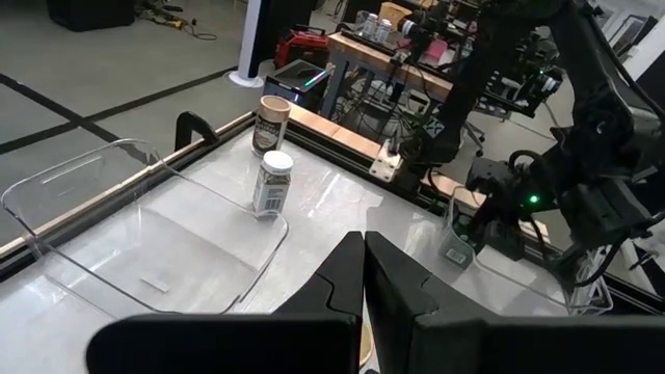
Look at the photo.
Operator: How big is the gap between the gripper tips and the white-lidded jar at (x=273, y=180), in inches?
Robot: 16.1 in
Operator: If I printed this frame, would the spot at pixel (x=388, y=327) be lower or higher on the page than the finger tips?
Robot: lower
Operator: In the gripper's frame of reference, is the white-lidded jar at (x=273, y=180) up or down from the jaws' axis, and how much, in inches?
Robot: 4.1 in down
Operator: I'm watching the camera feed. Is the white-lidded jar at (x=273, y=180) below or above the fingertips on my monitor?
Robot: above
